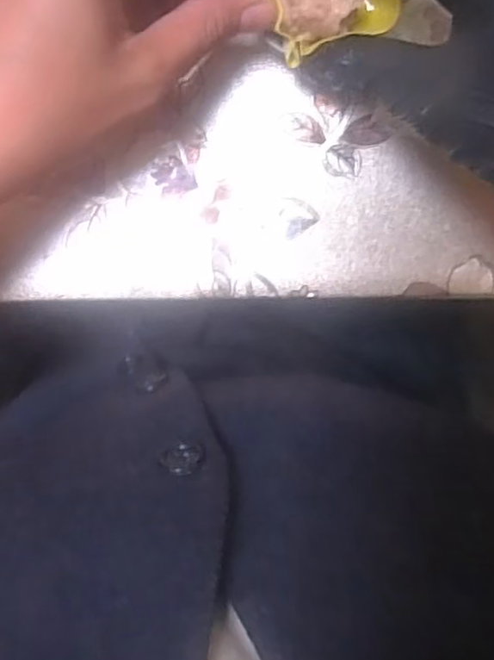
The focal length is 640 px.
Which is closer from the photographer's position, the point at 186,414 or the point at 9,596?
the point at 9,596

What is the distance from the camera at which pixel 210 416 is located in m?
0.23

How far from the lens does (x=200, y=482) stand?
198mm

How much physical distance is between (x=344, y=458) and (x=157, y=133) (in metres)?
0.16

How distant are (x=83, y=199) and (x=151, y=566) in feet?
0.56

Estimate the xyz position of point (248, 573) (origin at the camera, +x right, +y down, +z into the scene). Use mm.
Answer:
(-1, 66, 185)

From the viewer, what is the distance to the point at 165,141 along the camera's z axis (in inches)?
10.88

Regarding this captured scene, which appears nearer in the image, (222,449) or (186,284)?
(222,449)

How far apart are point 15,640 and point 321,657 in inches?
3.13

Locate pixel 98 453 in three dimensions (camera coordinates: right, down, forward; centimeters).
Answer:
(-4.9, 4.0, 21.0)

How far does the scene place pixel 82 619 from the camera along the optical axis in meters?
0.16

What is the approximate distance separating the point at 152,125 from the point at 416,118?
11.5 cm

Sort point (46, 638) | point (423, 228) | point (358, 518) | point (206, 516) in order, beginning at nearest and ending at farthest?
point (46, 638) < point (206, 516) < point (358, 518) < point (423, 228)

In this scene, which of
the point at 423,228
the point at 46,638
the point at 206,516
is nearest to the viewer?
the point at 46,638

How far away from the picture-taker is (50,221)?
0.28 metres

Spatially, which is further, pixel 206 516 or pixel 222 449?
pixel 222 449

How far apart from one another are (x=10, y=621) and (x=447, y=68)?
0.20m

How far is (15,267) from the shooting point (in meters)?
0.28

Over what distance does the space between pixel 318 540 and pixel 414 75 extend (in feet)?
0.50

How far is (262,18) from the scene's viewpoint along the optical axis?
23.2 centimetres

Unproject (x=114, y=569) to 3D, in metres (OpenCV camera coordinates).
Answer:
(-0.036, 0.063, 0.173)

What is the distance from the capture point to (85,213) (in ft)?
0.93

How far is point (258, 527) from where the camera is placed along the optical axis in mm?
194
